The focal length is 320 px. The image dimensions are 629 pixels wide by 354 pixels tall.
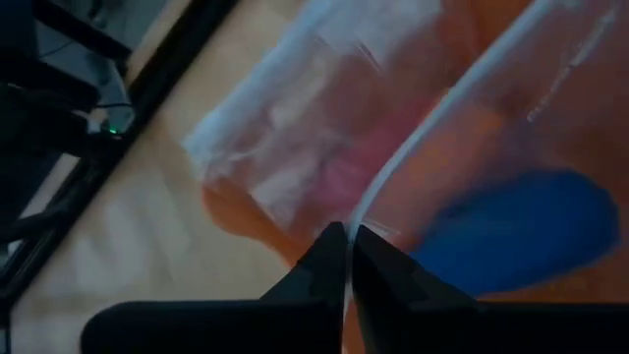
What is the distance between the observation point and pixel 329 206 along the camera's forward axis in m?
0.188

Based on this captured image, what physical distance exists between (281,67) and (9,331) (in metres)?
0.725

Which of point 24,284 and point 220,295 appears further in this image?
point 24,284

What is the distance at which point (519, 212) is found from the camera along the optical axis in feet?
0.537

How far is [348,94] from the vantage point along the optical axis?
0.553 feet

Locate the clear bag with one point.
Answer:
(324, 147)

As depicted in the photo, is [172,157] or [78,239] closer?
[172,157]

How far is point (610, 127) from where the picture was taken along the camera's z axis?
159 mm

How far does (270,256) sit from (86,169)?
15.78 inches

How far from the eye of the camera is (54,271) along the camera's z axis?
0.521 m

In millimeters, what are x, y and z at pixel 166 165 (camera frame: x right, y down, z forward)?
(-202, -17, 424)

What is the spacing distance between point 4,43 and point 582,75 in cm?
93.6

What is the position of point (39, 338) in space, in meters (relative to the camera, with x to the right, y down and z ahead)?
(-0.432, 0.249, 0.489)

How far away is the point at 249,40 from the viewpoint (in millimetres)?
398

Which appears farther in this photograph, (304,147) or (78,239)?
(78,239)

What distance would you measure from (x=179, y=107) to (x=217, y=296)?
10.54 inches

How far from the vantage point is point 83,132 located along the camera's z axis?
1.447 ft

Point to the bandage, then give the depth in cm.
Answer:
(520,231), 16.2 cm

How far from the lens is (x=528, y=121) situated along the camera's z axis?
16.5 cm
